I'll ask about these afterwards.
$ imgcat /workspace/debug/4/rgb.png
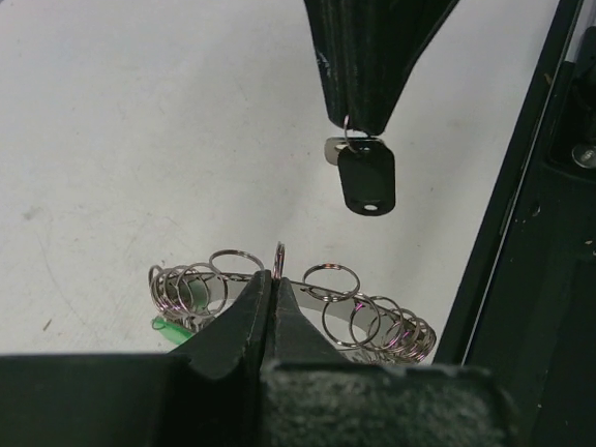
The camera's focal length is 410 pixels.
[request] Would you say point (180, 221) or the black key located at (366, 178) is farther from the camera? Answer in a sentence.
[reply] Point (180, 221), it's more distant.
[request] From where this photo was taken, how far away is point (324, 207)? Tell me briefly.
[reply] About 42.1 cm from the camera.
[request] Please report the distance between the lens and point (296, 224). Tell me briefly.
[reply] Estimated at 41.5 cm.
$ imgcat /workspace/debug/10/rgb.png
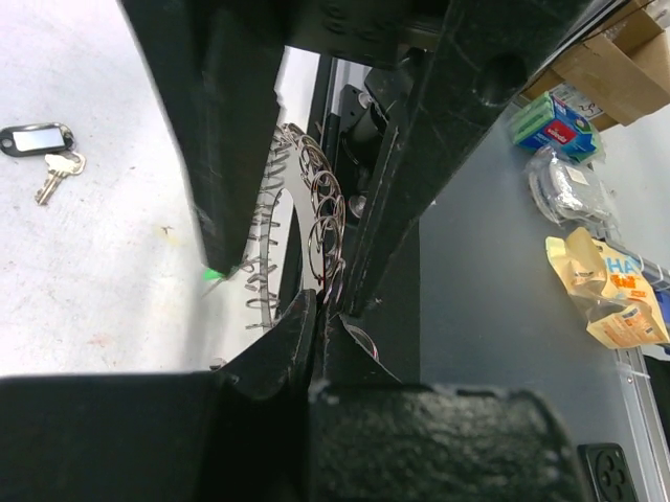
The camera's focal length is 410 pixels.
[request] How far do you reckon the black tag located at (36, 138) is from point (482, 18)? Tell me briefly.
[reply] Close to 35.2 cm.
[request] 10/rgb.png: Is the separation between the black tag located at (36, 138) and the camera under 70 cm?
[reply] Yes
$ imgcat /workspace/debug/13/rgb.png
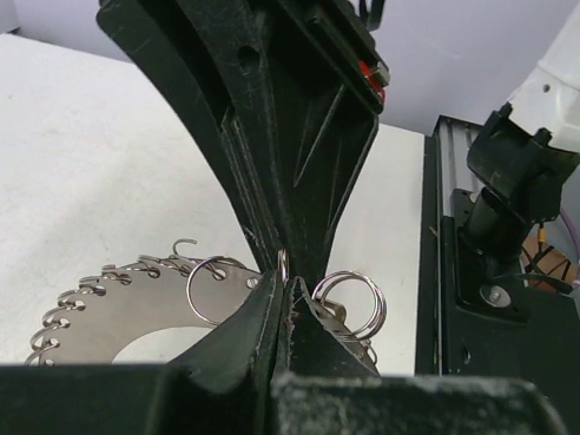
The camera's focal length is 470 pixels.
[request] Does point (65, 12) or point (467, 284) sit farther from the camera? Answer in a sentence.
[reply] Point (65, 12) is the farther one.
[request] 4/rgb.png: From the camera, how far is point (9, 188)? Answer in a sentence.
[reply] I'd say 44.8 cm.
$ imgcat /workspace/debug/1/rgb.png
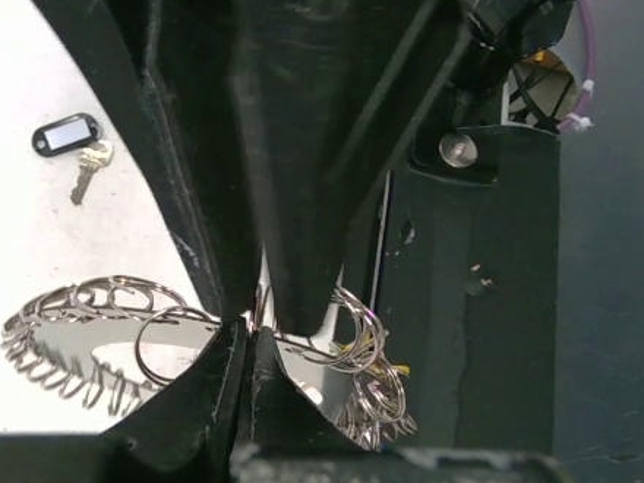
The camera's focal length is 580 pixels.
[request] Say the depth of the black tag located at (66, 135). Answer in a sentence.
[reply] It's 39.8 cm away.
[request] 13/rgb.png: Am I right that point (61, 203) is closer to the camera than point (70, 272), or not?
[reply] No
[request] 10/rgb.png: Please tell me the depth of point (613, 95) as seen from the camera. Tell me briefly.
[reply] Around 75.1 cm.
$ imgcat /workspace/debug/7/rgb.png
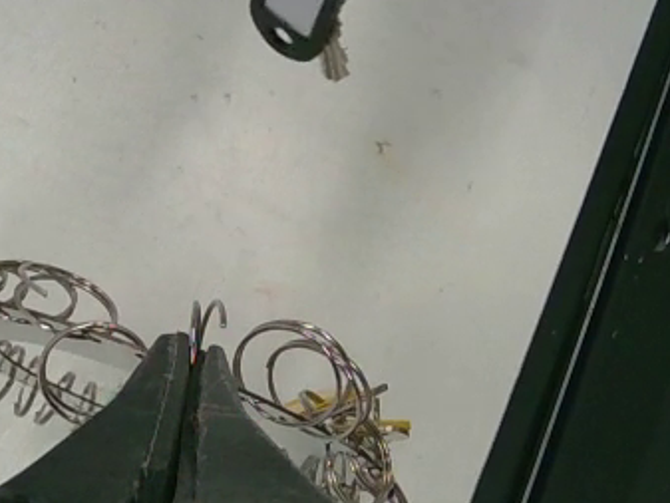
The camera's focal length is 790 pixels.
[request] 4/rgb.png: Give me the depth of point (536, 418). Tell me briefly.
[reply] 33.6 cm from the camera.
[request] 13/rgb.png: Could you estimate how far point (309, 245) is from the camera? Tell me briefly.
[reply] 16.4 cm from the camera.
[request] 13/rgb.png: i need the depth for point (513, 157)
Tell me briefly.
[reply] 40.9 cm.
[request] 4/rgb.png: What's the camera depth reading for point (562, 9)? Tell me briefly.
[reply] 51.3 cm from the camera.
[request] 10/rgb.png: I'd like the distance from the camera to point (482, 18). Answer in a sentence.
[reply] The depth is 6.7 cm.
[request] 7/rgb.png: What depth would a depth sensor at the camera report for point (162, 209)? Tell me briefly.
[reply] Somewhere near 38.5 cm.
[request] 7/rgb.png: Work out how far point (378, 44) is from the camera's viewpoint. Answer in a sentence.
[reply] Point (378, 44) sits about 44.2 cm away.
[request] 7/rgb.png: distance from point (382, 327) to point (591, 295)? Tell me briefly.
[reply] Approximately 11.0 cm.
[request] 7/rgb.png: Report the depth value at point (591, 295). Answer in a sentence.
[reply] It's about 41.5 cm away.
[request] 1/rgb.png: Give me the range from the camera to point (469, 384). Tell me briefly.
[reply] Roughly 40.3 cm.
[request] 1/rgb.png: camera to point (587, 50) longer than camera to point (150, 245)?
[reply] Yes
